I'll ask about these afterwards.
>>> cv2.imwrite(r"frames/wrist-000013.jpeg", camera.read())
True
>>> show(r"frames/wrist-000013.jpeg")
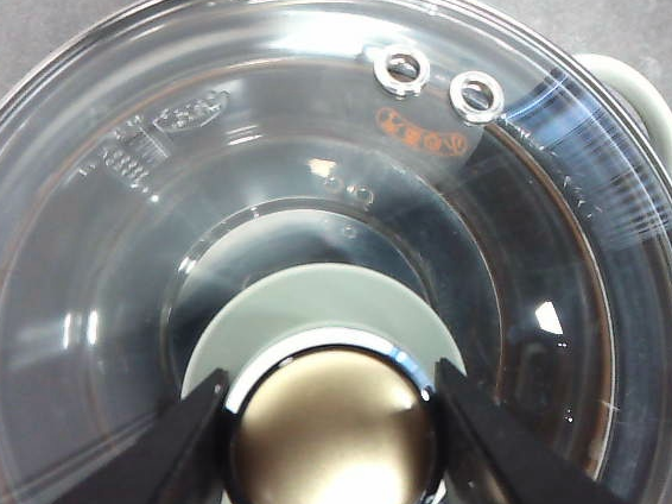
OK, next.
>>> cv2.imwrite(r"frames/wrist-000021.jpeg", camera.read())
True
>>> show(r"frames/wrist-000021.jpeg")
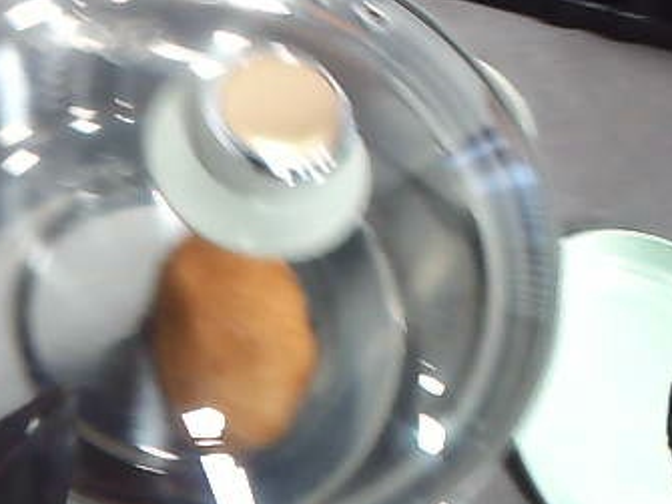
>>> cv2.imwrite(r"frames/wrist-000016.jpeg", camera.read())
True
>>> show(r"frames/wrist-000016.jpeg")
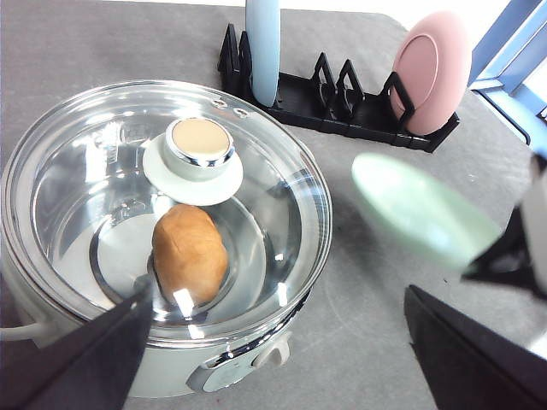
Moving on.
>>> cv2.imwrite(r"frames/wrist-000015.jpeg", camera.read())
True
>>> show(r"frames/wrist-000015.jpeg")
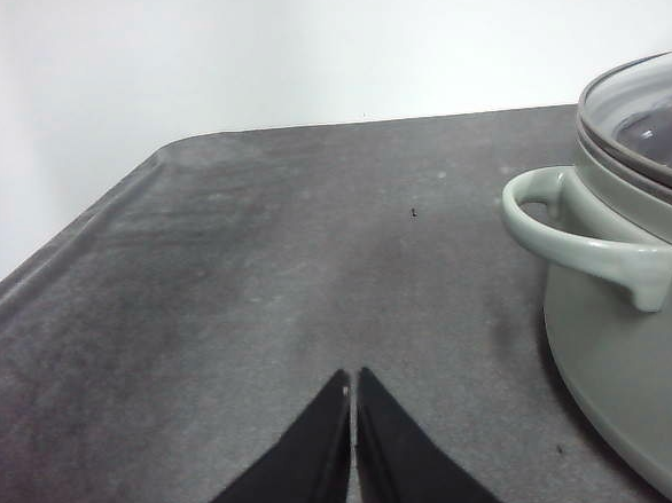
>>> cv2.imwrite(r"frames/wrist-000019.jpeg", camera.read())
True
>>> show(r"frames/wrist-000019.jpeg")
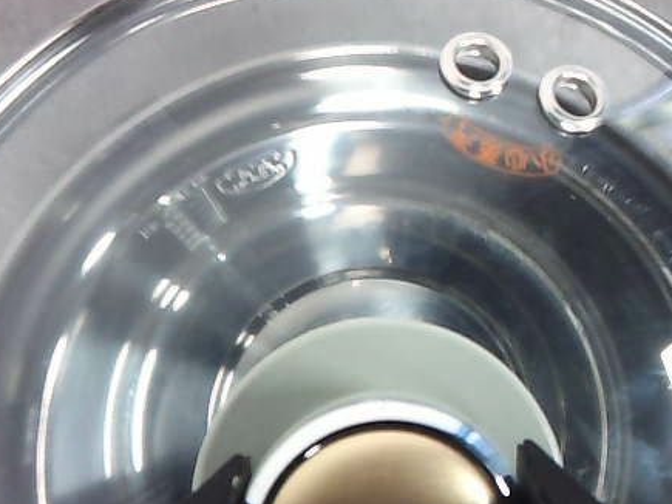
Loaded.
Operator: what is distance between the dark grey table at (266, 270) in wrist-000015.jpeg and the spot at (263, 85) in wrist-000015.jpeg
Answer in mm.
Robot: 384
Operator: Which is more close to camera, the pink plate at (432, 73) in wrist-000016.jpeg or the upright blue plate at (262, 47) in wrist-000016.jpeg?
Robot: upright blue plate
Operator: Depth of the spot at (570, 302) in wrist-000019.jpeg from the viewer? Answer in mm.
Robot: 262
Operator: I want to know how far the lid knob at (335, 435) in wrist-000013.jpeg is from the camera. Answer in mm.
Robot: 105
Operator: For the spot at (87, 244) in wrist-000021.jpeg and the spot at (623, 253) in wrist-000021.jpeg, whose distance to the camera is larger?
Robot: spot at (623, 253) in wrist-000021.jpeg
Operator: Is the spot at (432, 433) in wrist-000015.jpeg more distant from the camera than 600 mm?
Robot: no
